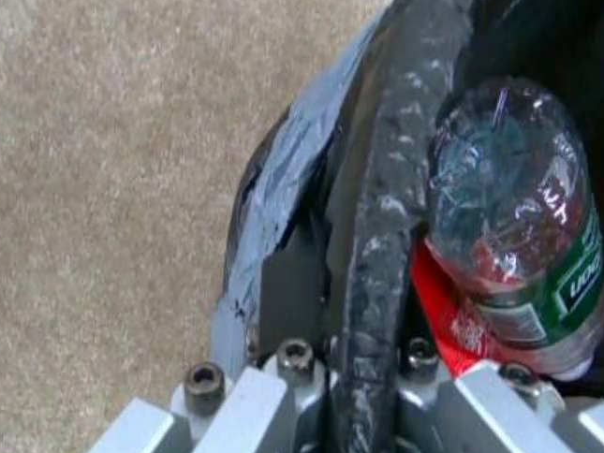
Question: Find the depth of the point at (135, 283). Roughly is fine.
Answer: 313 mm

Question: Find the depth of the point at (127, 213). Roughly is fine.
Answer: 315 mm

Question: Find the depth of the point at (414, 434). Roughly is fine.
Answer: 91 mm

Question: Find the depth of the point at (345, 342). Roughly is fine.
Answer: 85 mm

Question: Find the depth of the point at (32, 230). Roughly is fine.
Answer: 293 mm

